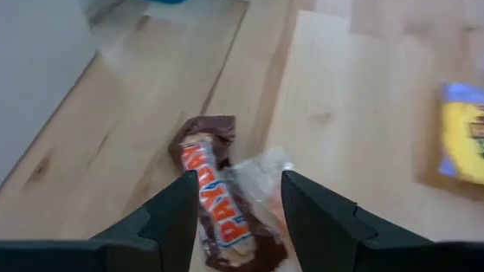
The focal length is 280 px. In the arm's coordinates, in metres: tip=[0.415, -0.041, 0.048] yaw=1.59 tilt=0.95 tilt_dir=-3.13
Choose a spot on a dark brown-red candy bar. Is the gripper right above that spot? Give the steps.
Dark brown-red candy bar: at (248, 264)
Spot straight below the gripper: (236, 204)
Error right in the image ≈ 0.005 m
Error up in the image ≈ -0.024 m
Image right, in the arm's axes = (cos(yaw), sin(yaw)) = (cos(1.59), sin(1.59)) = (-0.019, 1.000)
Image up, in the arm's axes = (-sin(yaw), cos(yaw)) = (-1.000, -0.019)
Move = error right × image right + error up × image up = 0.005 × (-0.019, 1.000) + (-0.024) × (-1.000, -0.019) = (0.024, 0.005) m
Target = tip + move = (0.415, -0.041) + (0.024, 0.005) = (0.439, -0.036) m
Length of the move = √(0.024² + 0.005²) = 0.025 m
Lined up (within 0.02 m)? 0.025 ≥ 0.02, so no
